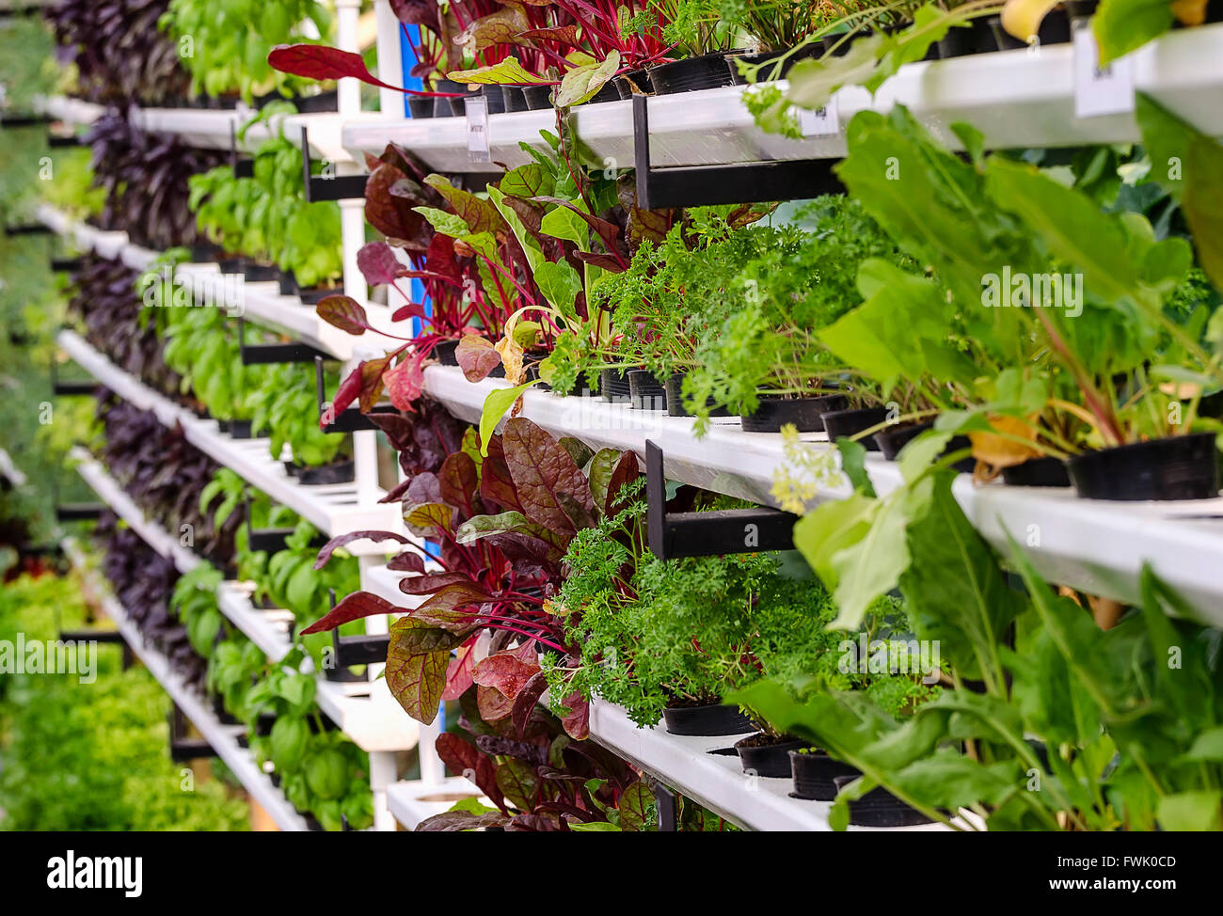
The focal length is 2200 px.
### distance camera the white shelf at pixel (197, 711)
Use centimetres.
About 309.1 cm.

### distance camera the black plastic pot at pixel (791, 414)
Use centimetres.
About 148.9 cm.

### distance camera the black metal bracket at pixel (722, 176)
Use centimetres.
About 150.1 cm.

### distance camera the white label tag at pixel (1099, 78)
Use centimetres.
About 124.2 cm.

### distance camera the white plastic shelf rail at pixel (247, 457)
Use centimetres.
About 270.4 cm.

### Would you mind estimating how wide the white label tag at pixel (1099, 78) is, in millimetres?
About 36 mm.

